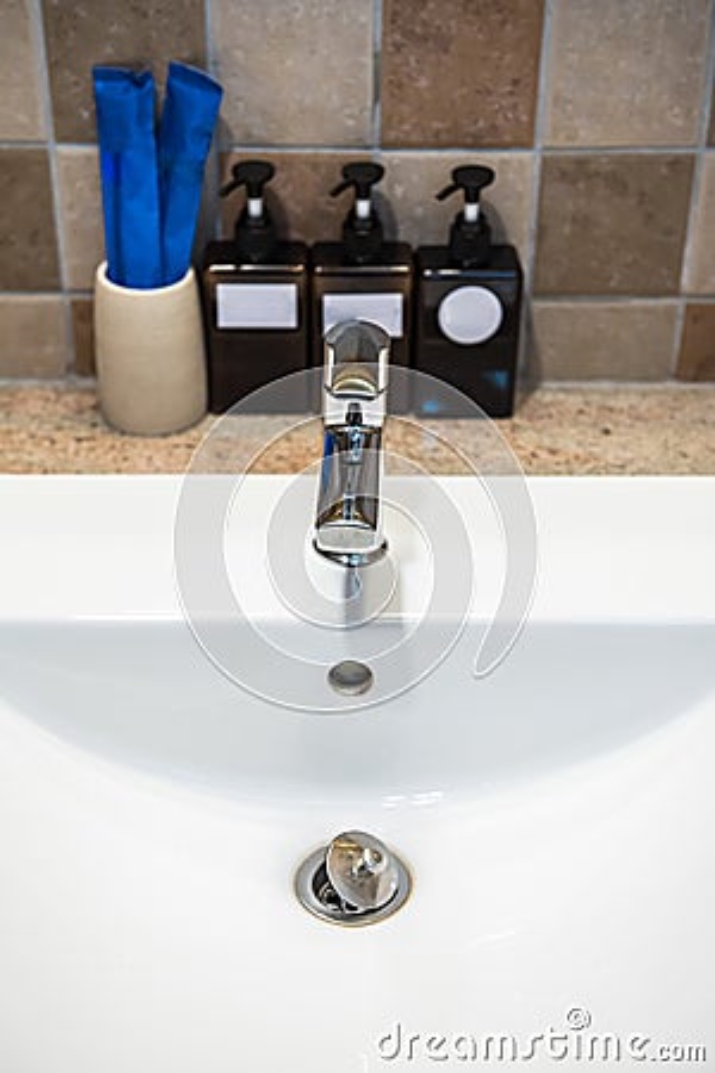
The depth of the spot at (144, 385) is 1.67 m.
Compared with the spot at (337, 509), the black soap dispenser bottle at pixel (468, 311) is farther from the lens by 0.23 m.
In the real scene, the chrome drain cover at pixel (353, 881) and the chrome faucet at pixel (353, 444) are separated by 0.26 m, point to point.
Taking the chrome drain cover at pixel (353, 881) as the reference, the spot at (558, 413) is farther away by 0.26 m.
